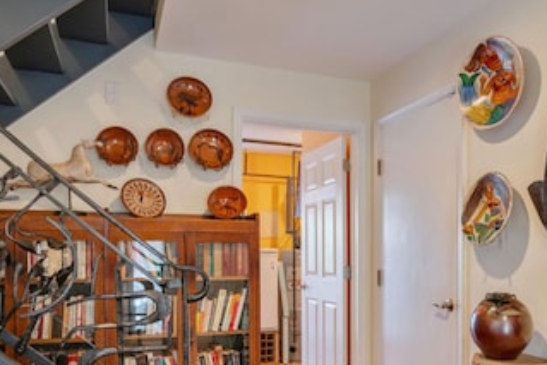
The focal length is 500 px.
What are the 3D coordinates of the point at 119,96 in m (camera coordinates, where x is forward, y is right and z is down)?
(3.12, -0.89, -0.48)

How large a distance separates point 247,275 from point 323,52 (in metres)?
1.42

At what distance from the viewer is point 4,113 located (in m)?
2.97

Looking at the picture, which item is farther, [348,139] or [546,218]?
[348,139]

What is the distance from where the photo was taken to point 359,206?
3.47 metres

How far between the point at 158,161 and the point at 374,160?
144 cm

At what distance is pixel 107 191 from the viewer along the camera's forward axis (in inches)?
118

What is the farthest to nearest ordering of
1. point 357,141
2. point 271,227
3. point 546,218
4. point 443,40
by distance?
point 271,227 > point 357,141 > point 443,40 > point 546,218

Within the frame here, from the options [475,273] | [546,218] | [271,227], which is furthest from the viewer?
[271,227]

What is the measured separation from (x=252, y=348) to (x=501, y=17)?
2.20 m

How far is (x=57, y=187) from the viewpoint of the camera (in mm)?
2901

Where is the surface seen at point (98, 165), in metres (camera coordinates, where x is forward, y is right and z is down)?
(3.03, -0.99, -0.08)

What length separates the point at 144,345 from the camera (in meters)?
2.77

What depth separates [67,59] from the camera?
300 centimetres

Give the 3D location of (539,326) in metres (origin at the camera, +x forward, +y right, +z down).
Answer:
(1.94, 1.13, 0.61)

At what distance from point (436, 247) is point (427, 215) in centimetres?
21

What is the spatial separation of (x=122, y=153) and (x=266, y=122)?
0.94 meters

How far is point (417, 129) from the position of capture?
302cm

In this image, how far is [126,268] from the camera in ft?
8.92

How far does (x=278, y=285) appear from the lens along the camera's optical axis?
18.1 ft

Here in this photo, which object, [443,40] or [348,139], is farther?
[348,139]

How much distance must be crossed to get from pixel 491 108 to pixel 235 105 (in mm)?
1640
